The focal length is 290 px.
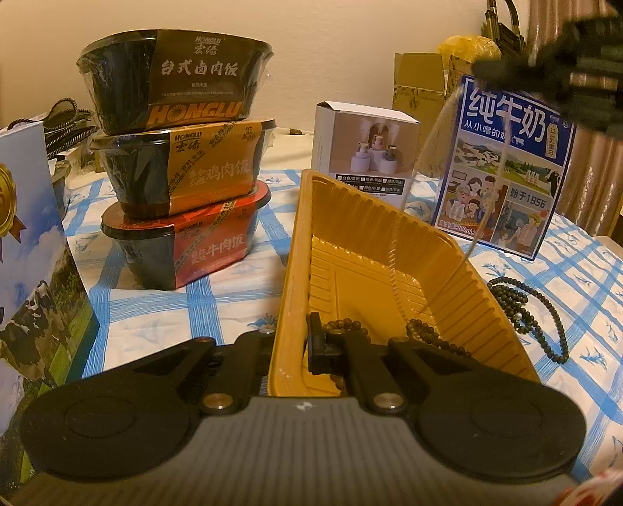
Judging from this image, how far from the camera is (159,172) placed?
226 mm

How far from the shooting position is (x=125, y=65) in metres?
0.16

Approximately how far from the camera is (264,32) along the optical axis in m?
0.89

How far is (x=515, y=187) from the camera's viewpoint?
0.39 meters

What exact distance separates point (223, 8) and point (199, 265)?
1045mm

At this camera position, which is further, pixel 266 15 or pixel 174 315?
pixel 266 15

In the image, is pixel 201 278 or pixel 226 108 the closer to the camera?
pixel 226 108

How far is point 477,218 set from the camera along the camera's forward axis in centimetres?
43.8

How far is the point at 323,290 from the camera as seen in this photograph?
0.821 ft

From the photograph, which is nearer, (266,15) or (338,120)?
(338,120)

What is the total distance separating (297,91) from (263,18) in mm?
347

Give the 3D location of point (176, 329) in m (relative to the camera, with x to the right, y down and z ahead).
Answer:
(-0.116, 0.076, 0.242)

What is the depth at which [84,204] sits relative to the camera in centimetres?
44.9

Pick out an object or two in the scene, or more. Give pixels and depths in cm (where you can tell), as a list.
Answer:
- dark bead necklace [526,308]
- thin chain [393,249]
- blue milk carton [506,167]: 38.1 cm
- white box [366,152]: 38.1 cm
- yellow tray [389,273]: 33.4 cm
- blue box [35,253]

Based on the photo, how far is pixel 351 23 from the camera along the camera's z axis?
0.94 meters

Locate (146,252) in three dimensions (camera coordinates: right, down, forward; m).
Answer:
(-0.153, 0.005, 0.254)

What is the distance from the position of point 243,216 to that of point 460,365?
279mm

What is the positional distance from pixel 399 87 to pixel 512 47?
1145 millimetres
